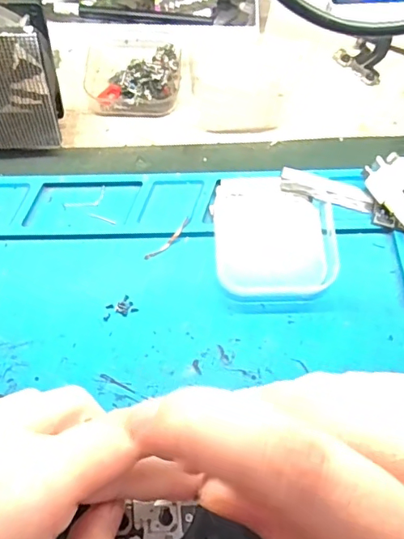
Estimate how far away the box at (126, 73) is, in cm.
33.0
